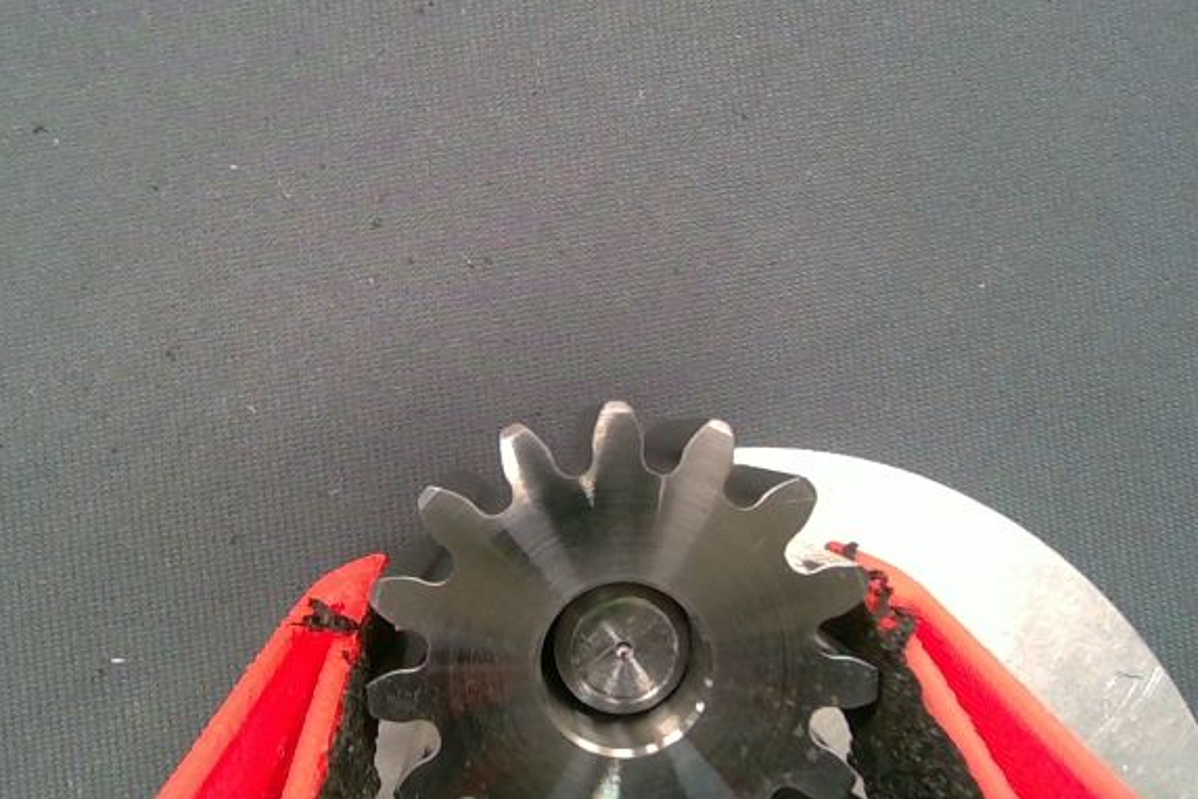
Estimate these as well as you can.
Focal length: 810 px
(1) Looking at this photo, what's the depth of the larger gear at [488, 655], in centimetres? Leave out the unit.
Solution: 7.5
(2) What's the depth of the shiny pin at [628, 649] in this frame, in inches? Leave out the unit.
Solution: 3.0
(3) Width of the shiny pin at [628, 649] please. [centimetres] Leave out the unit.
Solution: 1.3
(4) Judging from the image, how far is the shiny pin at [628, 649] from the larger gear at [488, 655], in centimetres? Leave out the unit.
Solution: 1.3
